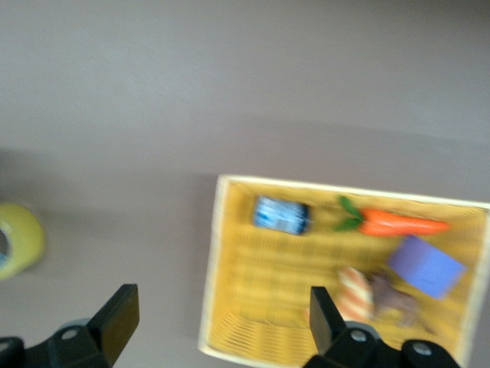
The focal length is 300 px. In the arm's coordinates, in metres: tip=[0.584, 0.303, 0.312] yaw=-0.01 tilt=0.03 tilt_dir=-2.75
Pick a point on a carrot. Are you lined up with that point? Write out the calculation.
Carrot: pixel (377, 222)
Where the gripper would land: (243, 199)
Gap right in the image: about 0.196 m
Gap up in the image: about -0.032 m
Image right, in the arm's axes = (cos(yaw), sin(yaw)) = (cos(-0.01), sin(-0.01)) = (1.000, -0.010)
Image up, in the arm's axes = (-sin(yaw), cos(yaw)) = (0.010, 1.000)
Move = gap right * image right + gap up * image up = 0.196 * (1.000, -0.010) + (-0.032) * (0.010, 1.000) = (0.196, -0.034) m
Goal = tip + move = (0.584, 0.303) + (0.196, -0.034) = (0.780, 0.269) m
Length of the move = sqrt(0.196^2 + (-0.034)^2) = 0.199 m
Lined up (within 0.02 m)? 0.199 >= 0.02, so no
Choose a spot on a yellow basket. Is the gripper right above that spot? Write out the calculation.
Yellow basket: pixel (262, 270)
Where the gripper would land: (243, 199)
Gap right in the image: about 0.030 m
Gap up in the image: about -0.121 m
Image right, in the arm's axes = (cos(yaw), sin(yaw)) = (cos(-0.01), sin(-0.01)) = (1.000, -0.010)
Image up, in the arm's axes = (-sin(yaw), cos(yaw)) = (0.010, 1.000)
Move = gap right * image right + gap up * image up = 0.030 * (1.000, -0.010) + (-0.121) * (0.010, 1.000) = (0.029, -0.121) m
Goal = tip + move = (0.584, 0.303) + (0.029, -0.121) = (0.613, 0.182) m
Length of the move = sqrt(0.029^2 + (-0.121)^2) = 0.124 m
Lined up (within 0.02 m)? 0.124 >= 0.02, so no
